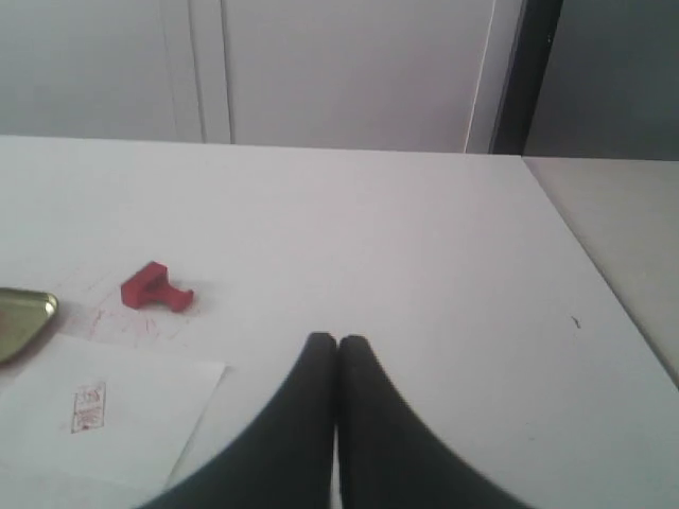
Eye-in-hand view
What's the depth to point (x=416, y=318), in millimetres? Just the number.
452

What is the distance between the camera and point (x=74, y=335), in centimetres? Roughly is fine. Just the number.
44

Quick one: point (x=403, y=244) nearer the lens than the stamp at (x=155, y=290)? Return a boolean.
False

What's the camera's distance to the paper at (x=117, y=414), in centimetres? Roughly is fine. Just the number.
37

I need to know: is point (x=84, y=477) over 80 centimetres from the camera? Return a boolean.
False

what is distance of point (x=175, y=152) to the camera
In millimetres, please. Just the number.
742

